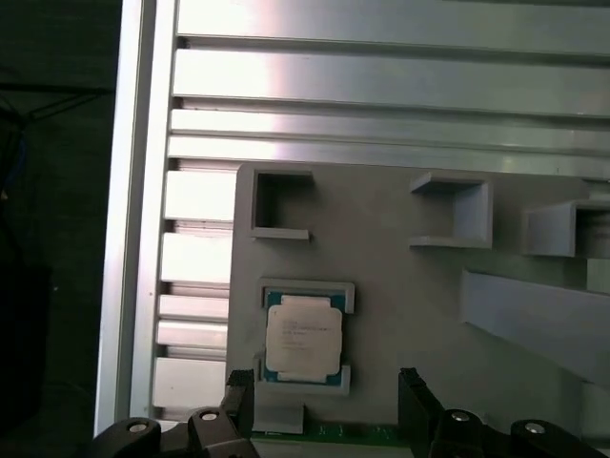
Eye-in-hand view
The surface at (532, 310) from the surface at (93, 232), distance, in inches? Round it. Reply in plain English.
A string stretched from the surface at (532, 310) to the surface at (93, 232) would measure 46 inches.

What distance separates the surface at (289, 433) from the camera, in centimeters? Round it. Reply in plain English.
Relative to the camera, the surface at (289, 433) sits at a depth of 21 centimeters.

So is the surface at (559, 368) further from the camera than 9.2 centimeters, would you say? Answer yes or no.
yes

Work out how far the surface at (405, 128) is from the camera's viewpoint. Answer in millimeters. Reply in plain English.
The surface at (405, 128) has a depth from the camera of 241 millimeters.

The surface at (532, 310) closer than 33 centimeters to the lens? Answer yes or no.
yes

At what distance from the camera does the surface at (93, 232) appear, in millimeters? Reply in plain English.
The surface at (93, 232) lies at roughly 1100 millimeters from the camera.

